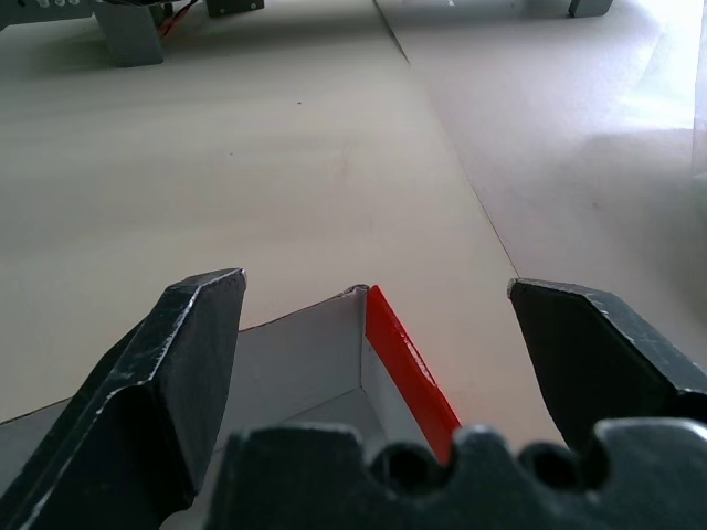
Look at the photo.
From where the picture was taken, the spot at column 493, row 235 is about twenty-four centimetres away.
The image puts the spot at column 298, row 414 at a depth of seventeen centimetres.
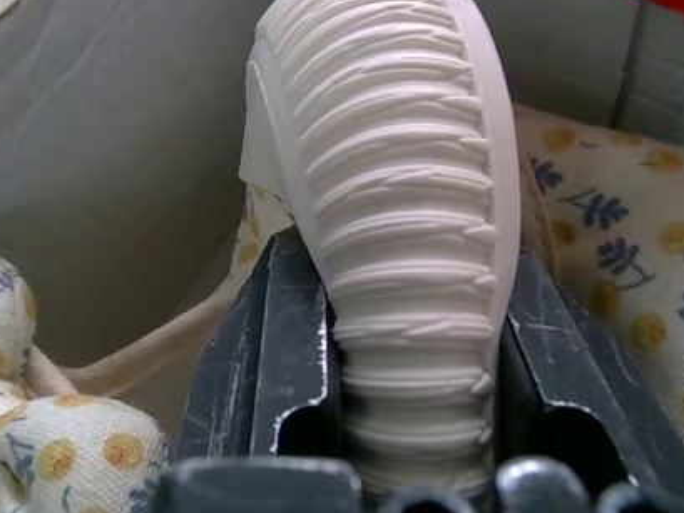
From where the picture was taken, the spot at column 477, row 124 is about seven centimetres away.
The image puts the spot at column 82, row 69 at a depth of sixteen centimetres.
